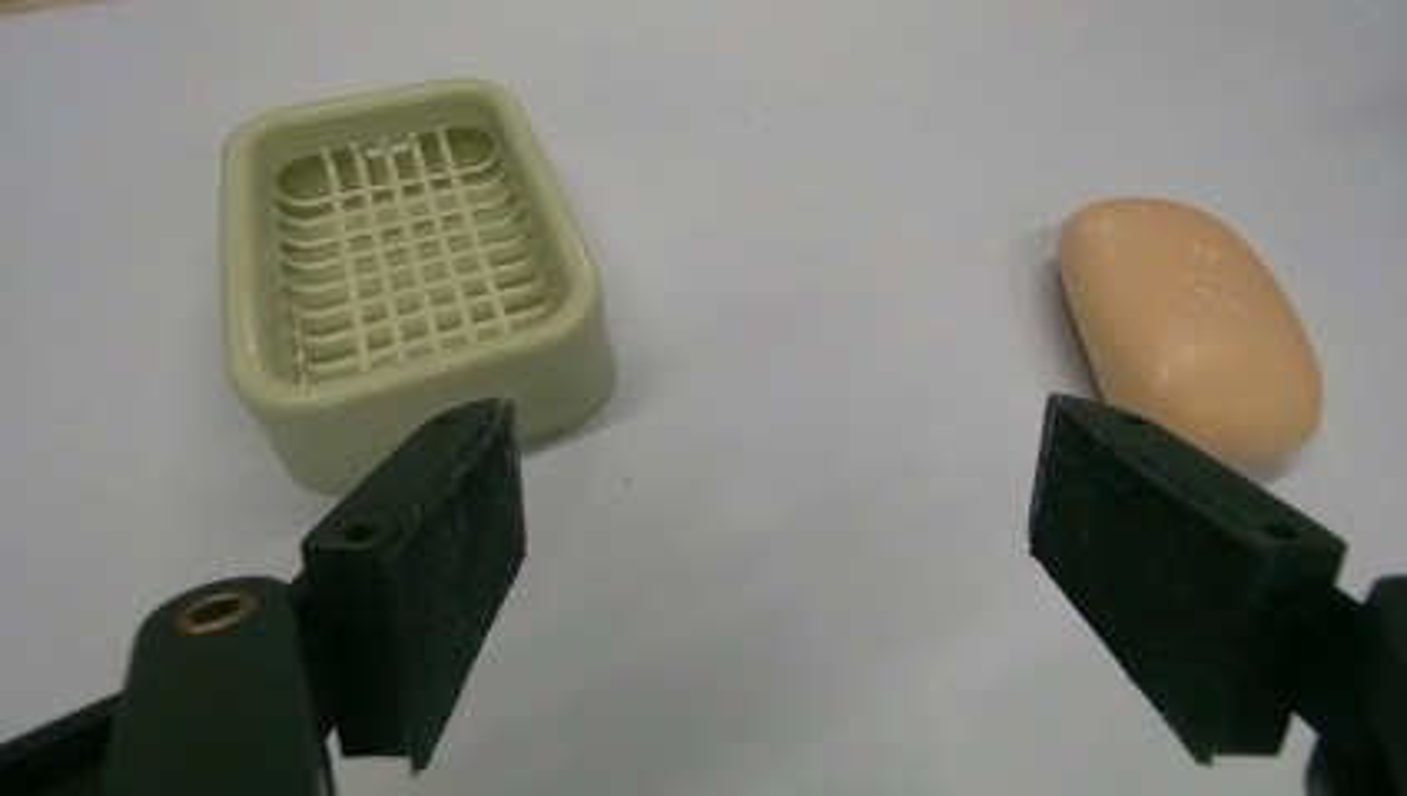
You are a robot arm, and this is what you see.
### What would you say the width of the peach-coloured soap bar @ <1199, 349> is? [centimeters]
5.4 cm.

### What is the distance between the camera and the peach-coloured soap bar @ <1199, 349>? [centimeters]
17.4 cm.

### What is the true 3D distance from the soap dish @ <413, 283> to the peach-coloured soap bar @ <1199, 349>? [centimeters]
20.3 cm.

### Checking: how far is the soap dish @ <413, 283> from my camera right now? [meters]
0.196 m.

